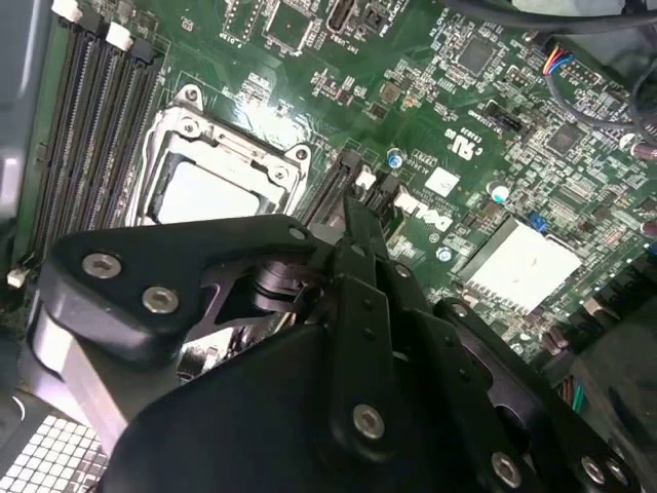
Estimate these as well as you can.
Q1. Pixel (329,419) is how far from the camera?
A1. 0.063 metres

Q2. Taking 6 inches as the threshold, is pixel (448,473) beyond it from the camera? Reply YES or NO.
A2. NO

